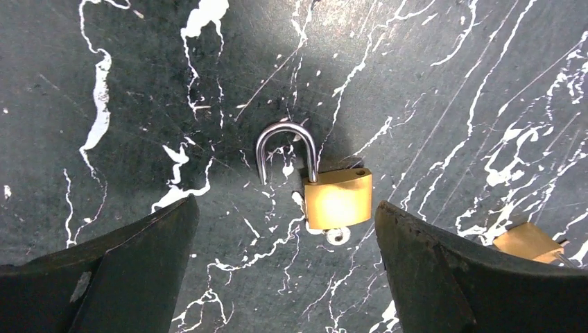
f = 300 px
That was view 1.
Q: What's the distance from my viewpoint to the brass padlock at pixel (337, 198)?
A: 161 millimetres, roughly.
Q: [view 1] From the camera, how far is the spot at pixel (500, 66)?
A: It's about 149 millimetres away.
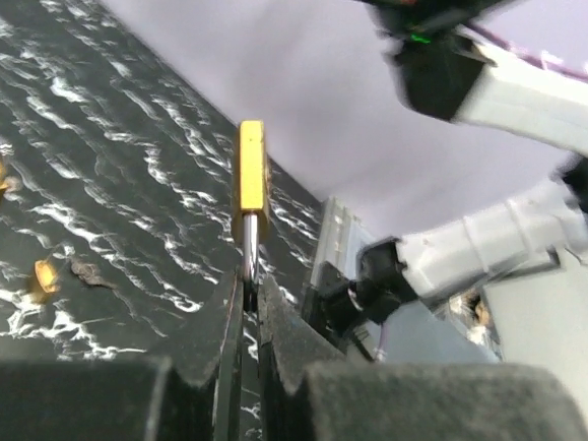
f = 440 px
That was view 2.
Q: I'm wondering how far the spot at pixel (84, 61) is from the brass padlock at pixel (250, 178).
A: About 563 millimetres, straight-line.
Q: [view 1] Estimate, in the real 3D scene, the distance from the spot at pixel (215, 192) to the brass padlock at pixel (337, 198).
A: Straight line: 66 millimetres.
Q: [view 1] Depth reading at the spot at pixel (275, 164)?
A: That's 160 millimetres.
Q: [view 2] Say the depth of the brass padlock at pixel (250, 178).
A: That's 133 millimetres.
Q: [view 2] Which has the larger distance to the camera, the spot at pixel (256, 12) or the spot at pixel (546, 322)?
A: It's the spot at pixel (546, 322).
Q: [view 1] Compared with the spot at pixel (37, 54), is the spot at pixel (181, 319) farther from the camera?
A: yes
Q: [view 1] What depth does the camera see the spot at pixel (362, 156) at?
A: It's about 165 millimetres away.
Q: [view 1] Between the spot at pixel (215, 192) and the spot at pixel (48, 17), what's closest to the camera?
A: The spot at pixel (48, 17).
